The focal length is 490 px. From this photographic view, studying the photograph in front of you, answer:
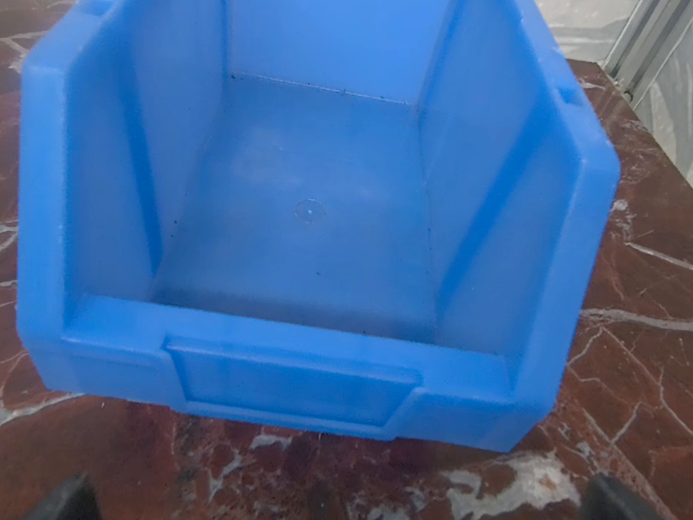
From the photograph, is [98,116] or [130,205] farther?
[130,205]

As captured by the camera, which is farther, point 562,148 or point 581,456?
point 581,456

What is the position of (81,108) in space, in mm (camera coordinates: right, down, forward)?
(-70, -38, 125)

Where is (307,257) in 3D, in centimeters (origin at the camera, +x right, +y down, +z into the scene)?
(-1.9, -0.2, 23.5)

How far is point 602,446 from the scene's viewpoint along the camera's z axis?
0.21 m

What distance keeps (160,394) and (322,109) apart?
20.7 cm

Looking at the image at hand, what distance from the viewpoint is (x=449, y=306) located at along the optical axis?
214 mm

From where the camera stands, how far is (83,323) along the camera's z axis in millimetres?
137

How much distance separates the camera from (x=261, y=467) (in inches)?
7.06

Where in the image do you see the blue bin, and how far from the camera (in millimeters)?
(310, 202), 258 millimeters

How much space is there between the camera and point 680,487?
205 millimetres

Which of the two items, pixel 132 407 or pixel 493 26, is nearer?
pixel 132 407

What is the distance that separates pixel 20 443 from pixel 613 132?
1.285 ft

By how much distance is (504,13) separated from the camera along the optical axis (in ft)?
0.63

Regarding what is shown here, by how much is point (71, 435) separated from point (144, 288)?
54 mm

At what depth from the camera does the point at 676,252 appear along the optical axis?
29.1 centimetres

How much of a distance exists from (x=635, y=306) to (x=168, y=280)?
231 mm

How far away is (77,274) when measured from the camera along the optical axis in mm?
139
